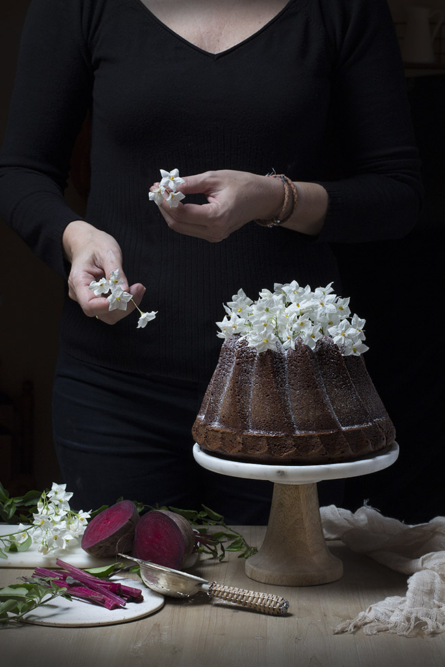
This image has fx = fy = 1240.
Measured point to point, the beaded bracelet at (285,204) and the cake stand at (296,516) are 0.4 m apart.
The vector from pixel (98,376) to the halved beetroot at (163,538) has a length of 0.3 m.
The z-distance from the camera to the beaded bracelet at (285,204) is 1.6 m.
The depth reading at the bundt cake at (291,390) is 1.4 m.
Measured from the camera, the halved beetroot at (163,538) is 1.5 m away.
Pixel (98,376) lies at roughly 1.7 m from the camera.
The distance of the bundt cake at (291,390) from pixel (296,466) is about 0.1 m.
